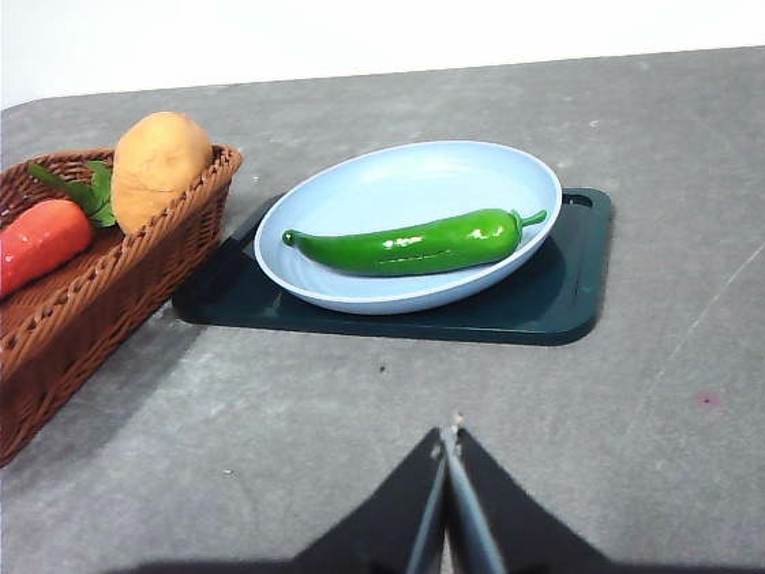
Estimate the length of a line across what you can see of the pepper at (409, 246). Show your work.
Physical size ~ 13.2 cm
Endpoints: (310, 257), (520, 235)
Size in the image = sqrt((520 - 310)**2 + (257 - 235)**2) = 211 px
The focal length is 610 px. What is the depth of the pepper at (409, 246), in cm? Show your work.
Depth = focal length * physical size / size in the image = 610 * 13.2 / 211 = 38.2 cm
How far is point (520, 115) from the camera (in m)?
0.583
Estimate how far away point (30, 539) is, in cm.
26.8
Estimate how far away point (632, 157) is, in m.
0.477
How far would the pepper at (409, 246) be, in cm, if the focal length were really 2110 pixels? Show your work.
Depth = focal length * physical size / size in the image = 2110 * 13.2 / 211 = 132.0 cm
